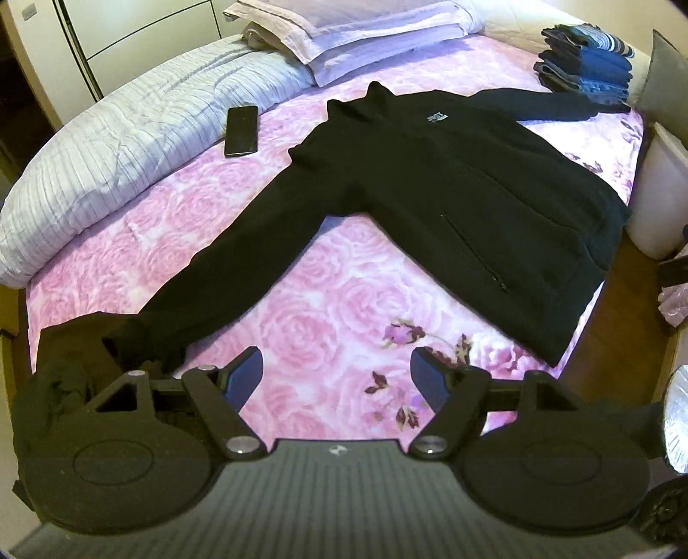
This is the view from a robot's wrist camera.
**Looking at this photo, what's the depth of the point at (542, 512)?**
~1.4 inches

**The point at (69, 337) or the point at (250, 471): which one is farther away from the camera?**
the point at (69, 337)

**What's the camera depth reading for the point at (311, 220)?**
~19.0 inches

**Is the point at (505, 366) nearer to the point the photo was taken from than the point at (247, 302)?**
yes

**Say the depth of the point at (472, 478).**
~2.0 inches

